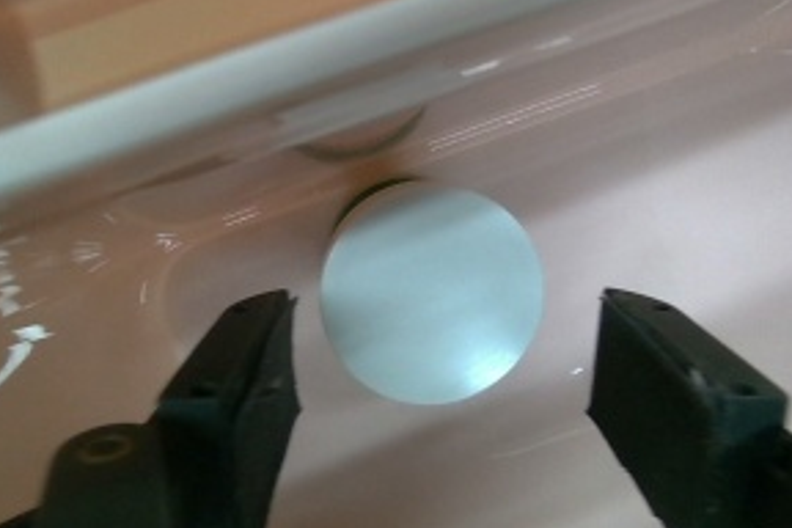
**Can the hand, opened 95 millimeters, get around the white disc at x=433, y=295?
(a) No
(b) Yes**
b

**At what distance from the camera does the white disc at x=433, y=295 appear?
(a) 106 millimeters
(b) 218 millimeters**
a

